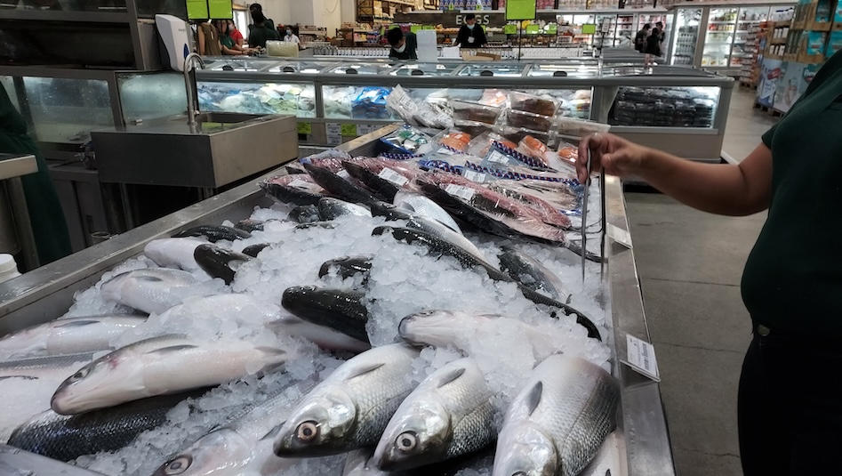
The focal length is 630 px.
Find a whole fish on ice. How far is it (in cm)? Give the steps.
Location: (162, 370)
Edges: (55, 391), (293, 350)
Span in pixels = sqrt((293 - 55)^2 + (391 - 350)^2) = 242 px
Real span: about 34.1 cm
Depth = focal length * real span / span in pixels = 630 * 34.1 / 242 = 88.8 cm
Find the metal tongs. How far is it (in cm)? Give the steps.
Location: (585, 220)
Edges: (583, 280), (589, 147)
Span in pixels = sqrt((589 - 583)^2 + (280 - 147)^2) = 133 px
Real span: about 25.6 cm
Depth = focal length * real span / span in pixels = 630 * 25.6 / 133 = 121.3 cm
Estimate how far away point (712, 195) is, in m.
1.31
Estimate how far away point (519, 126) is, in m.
2.47
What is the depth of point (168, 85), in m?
2.54
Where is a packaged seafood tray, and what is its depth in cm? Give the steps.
Location: (475, 112)
Edges: (453, 108), (499, 116)
Span in pixels = sqrt((499 - 453)^2 + (116 - 108)^2) = 47 px
Real span: about 18.6 cm
Depth = focal length * real span / span in pixels = 630 * 18.6 / 47 = 249.3 cm
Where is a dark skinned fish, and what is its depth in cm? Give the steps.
Location: (489, 269)
Edges: (379, 226), (601, 338)
Span in pixels = sqrt((601 - 379)^2 + (338 - 226)^2) = 249 px
Real span: about 45.8 cm
Depth = focal length * real span / span in pixels = 630 * 45.8 / 249 = 115.9 cm
